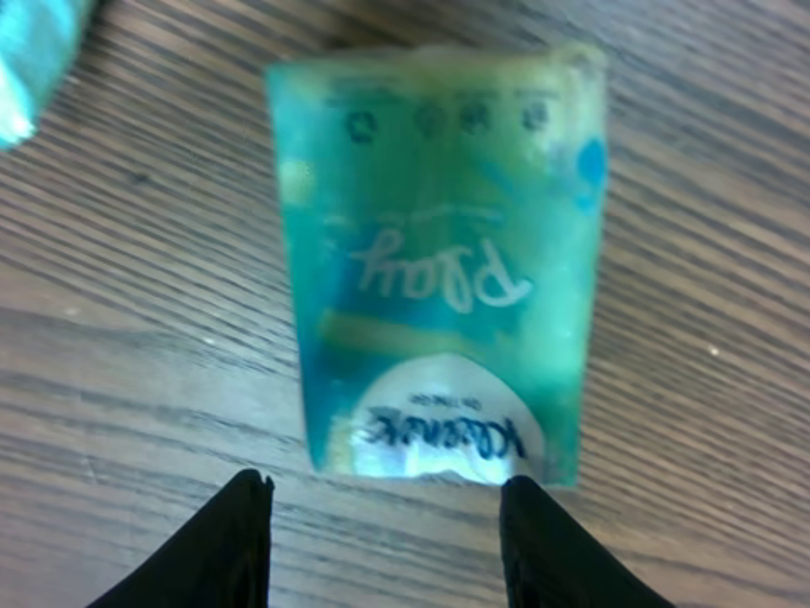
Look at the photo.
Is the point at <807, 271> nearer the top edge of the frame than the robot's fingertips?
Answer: Yes.
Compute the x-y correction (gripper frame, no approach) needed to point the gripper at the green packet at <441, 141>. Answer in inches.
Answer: It's 0.2 inches right and 2.3 inches up in the gripper's frame.
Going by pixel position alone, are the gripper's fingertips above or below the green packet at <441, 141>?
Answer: The gripper's fingertips appear below the green packet at <441, 141> in the 2D image.
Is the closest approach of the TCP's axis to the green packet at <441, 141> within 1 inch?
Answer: No.
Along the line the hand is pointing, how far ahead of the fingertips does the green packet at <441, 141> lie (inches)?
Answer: About 0.3 inches, forward only.
